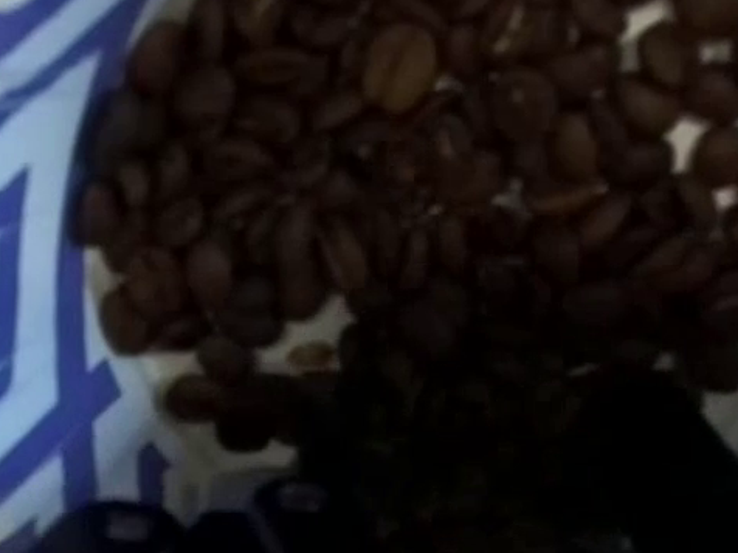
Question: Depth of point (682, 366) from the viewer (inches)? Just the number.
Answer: 6.7

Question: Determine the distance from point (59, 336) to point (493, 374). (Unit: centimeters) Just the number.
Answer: 6.1

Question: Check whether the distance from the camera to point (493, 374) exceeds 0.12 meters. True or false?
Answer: True.

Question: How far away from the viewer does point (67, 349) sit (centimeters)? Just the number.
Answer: 14.7

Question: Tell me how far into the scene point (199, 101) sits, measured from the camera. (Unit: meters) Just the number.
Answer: 0.141

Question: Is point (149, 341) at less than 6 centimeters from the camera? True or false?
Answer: False.

